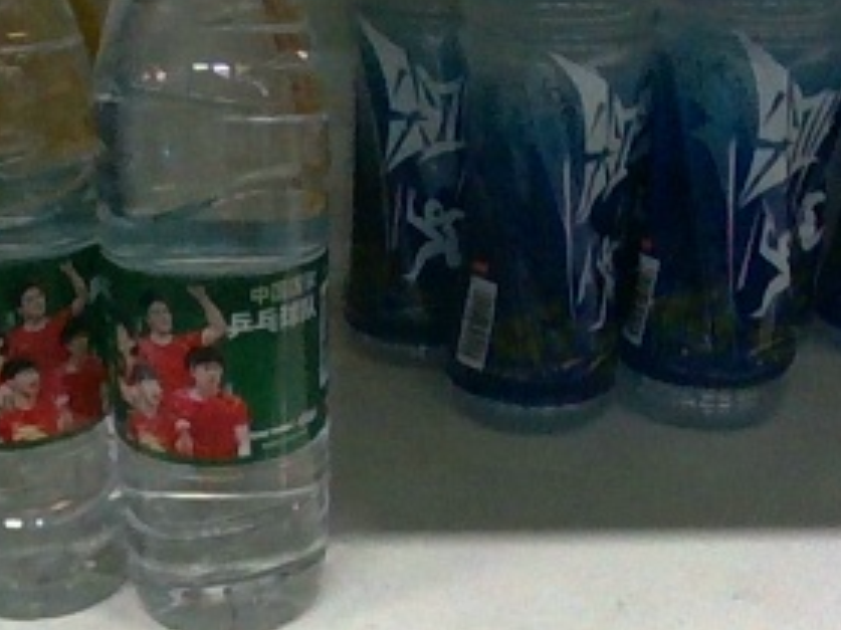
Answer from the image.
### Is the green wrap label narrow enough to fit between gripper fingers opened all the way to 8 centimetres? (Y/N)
Y

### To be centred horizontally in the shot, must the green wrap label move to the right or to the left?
right

